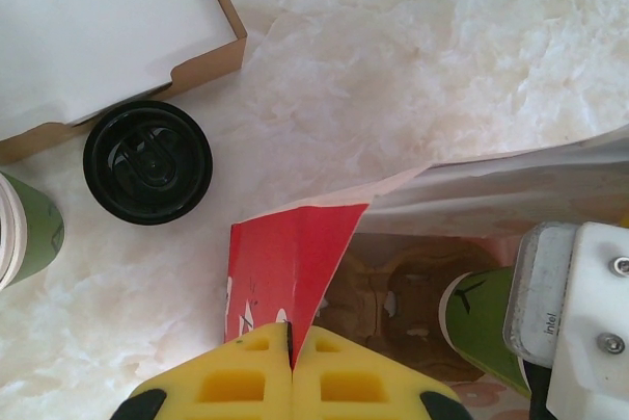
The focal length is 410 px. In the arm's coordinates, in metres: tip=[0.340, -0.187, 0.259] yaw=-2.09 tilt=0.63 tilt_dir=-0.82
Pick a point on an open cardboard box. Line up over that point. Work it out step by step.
Open cardboard box: at (89, 29)
Where the gripper would land: (228, 280)
Offset right in the picture ~ -0.110 m
Offset up in the picture ~ 0.185 m
Picture right, in the arm's axes = (cos(yaw), sin(yaw)) = (cos(-2.09), sin(-2.09)) = (-0.496, -0.868)
Picture up, in the arm's axes = (-sin(yaw), cos(yaw)) = (0.868, -0.496)
Move = offset right * picture right + offset up * picture up = -0.110 * (-0.496, -0.868) + 0.185 * (0.868, -0.496) = (0.215, 0.004) m
Target = tip + move = (0.340, -0.187) + (0.215, 0.004) = (0.555, -0.183) m
Length of the move = sqrt(0.215**2 + 0.004**2) = 0.215 m
Lined up before moving (within 0.02 m)? 0.215 >= 0.02, so no
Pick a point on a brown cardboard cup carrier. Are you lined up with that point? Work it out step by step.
Brown cardboard cup carrier: at (400, 293)
Where the gripper would land: (228, 280)
Offset right in the picture ~ 0.135 m
Offset up in the picture ~ -0.009 m
Picture right, in the arm's axes = (cos(yaw), sin(yaw)) = (cos(-2.09), sin(-2.09)) = (-0.496, -0.868)
Picture up, in the arm's axes = (-sin(yaw), cos(yaw)) = (0.868, -0.496)
Move = offset right * picture right + offset up * picture up = 0.135 * (-0.496, -0.868) + (-0.009) * (0.868, -0.496) = (-0.075, -0.113) m
Target = tip + move = (0.340, -0.187) + (-0.075, -0.113) = (0.265, -0.300) m
Length of the move = sqrt((-0.075)**2 + (-0.113)**2) = 0.136 m
Lined up (within 0.02 m)? 0.136 >= 0.02, so no
